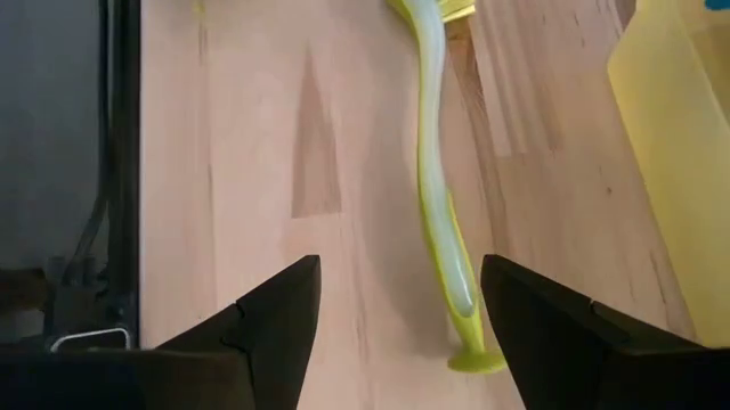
Seen from the camera, of the point at [657, 203] and the point at [188, 185] the further one is the point at [188, 185].
Between the point at [201, 82] and the point at [412, 292], the one closer to the camera is the point at [412, 292].
Of the point at [99, 150] and the point at [384, 277], the one sitting further away is the point at [99, 150].
The actual distance between the point at [477, 252] and the point at [412, 292] is close to 43 mm.
